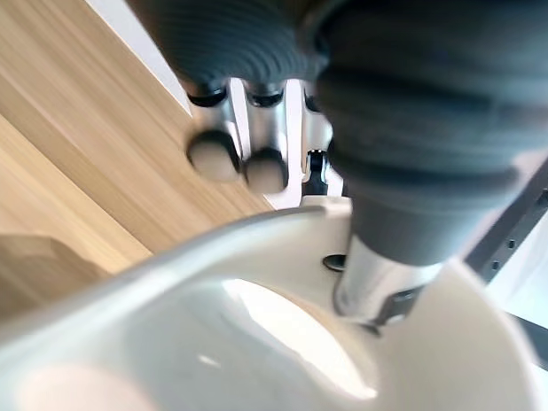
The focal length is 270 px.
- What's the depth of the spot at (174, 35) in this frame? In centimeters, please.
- approximately 6.5 cm
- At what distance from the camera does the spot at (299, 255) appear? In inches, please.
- approximately 3.8 in
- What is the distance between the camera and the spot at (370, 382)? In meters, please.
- approximately 0.147 m
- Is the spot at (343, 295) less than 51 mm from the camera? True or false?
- false
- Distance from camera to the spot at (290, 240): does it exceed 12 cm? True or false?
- false
